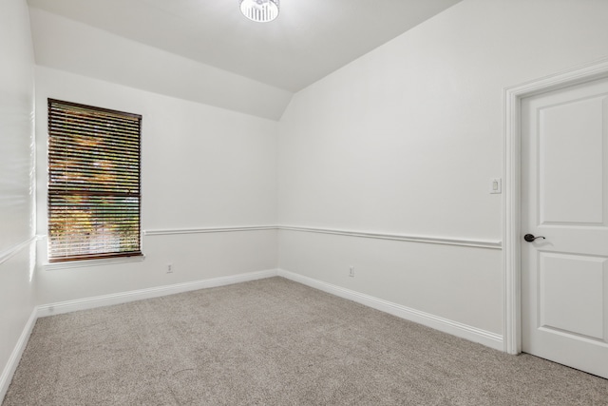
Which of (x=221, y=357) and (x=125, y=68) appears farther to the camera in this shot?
(x=125, y=68)

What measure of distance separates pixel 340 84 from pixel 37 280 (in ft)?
12.8

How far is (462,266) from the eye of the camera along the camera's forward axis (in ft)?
8.38

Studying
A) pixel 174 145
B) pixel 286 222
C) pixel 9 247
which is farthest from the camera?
pixel 286 222

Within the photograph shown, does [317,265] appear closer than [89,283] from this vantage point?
No

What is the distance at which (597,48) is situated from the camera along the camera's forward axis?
1.90m

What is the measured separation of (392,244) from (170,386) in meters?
2.25

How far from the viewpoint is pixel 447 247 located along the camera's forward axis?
264cm

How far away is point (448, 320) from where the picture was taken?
104 inches

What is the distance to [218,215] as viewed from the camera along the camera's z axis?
421cm

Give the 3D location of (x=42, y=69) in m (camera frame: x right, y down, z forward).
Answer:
(-2.63, -1.34, 3.02)

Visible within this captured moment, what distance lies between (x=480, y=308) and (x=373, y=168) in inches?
64.5

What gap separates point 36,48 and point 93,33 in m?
0.54

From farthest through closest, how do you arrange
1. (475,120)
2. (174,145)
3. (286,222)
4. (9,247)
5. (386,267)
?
(286,222) → (174,145) → (386,267) → (475,120) → (9,247)

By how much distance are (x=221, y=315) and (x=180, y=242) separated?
1276 millimetres

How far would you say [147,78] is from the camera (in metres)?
3.50

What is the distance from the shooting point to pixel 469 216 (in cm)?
250

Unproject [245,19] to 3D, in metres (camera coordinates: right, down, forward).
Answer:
(-0.54, -1.69, 2.77)

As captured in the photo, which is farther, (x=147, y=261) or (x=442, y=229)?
(x=147, y=261)

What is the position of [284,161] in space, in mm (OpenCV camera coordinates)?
(-304, -651, 4691)

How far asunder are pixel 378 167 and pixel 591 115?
1.68 metres

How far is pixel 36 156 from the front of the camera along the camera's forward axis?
2.96 meters

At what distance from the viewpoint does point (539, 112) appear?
2207mm
